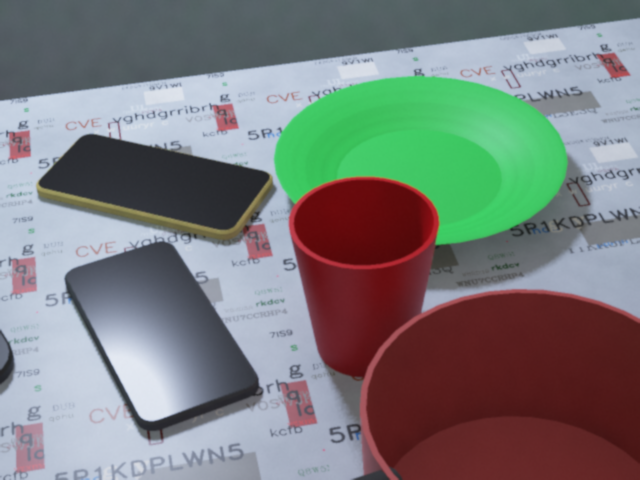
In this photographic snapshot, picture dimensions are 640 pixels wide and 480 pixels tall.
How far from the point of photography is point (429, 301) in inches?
33.25

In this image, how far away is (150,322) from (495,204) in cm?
25.2

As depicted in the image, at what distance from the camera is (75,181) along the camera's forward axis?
3.098 ft

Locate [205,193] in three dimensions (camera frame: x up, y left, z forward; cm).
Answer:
(3.2, 8.0, 92.8)

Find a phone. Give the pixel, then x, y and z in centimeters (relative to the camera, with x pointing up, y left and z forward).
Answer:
[160,336], at (-5.9, 9.7, 81.5)

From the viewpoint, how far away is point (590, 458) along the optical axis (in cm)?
73.3

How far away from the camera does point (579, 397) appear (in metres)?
0.738

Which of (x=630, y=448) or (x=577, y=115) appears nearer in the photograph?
(x=630, y=448)

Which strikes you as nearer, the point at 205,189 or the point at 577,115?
the point at 205,189

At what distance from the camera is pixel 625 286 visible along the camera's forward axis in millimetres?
850

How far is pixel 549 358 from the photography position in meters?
0.729

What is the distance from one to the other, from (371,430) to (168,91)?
1.487 feet

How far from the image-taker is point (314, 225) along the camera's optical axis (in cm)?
78.8

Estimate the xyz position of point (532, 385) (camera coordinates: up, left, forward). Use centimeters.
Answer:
(-8.1, -11.8, 74.4)

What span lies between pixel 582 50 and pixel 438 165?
204 millimetres

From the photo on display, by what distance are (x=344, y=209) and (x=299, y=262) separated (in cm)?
5.9

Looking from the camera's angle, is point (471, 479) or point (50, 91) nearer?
point (471, 479)

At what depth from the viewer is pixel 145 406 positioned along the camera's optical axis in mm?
769
